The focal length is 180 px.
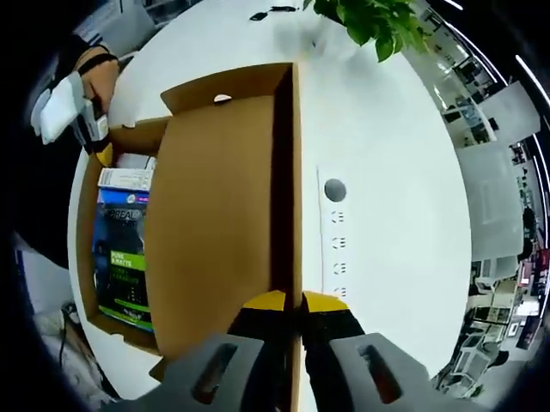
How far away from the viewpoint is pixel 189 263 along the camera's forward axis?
137 mm

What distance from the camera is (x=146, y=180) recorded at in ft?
0.58

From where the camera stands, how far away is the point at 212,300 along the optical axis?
0.13 m

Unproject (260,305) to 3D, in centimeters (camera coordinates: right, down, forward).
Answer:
(-1.3, 4.9, 8.3)

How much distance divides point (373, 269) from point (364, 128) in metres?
0.29

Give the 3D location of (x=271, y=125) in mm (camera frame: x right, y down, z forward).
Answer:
(-15, -80, 158)

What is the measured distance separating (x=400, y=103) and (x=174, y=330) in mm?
695

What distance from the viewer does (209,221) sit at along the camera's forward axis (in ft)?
0.47

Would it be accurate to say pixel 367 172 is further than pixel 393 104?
No

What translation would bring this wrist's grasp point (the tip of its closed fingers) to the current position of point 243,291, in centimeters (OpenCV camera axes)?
(-4.5, 0.9, 0.2)

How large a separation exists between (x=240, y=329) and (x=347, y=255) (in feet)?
0.81

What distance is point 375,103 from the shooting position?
1.210 ft

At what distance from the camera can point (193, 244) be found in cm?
14.0

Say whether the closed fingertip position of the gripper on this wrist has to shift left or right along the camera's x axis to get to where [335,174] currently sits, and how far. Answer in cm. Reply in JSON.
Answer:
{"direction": "right", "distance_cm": 7.3}

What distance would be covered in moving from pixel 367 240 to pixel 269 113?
0.827ft

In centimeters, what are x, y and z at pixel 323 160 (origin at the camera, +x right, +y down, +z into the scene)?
(6.4, -8.7, 30.1)

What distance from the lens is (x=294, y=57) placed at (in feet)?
1.15

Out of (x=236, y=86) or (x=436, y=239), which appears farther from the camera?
(x=436, y=239)

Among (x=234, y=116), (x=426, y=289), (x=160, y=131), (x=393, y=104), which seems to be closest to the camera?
(x=234, y=116)

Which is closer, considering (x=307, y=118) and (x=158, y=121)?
(x=158, y=121)

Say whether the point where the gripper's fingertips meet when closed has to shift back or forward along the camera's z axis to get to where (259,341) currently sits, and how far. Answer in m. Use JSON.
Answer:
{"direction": "back", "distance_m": 0.072}

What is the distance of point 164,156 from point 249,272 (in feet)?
0.51

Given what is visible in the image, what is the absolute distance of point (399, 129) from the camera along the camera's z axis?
36.8cm

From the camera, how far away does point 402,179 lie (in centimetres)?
33.4

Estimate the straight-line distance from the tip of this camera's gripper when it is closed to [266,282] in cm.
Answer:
2.7

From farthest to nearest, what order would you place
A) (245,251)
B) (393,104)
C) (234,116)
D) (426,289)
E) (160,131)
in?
(393,104)
(426,289)
(160,131)
(234,116)
(245,251)

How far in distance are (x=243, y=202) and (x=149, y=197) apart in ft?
0.37
